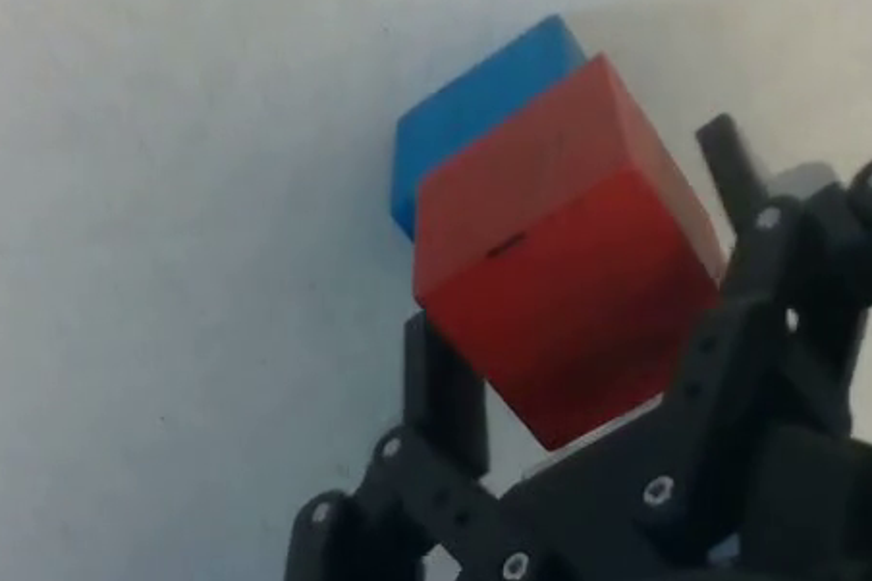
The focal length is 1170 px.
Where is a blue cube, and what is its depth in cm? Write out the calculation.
Pixel: (473, 103)
Edge pixels: (392, 192), (561, 19)
Size in pixels = √((561 − 392)² + (192 − 19)²) = 242 px
Real size ≈ 6.0 cm
Distance = focal length × real size / size in pixels = 1170 × 6.0 / 242 = 29.0 cm
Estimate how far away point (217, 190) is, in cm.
32.2
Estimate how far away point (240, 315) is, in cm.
34.8
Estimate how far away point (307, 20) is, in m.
0.29
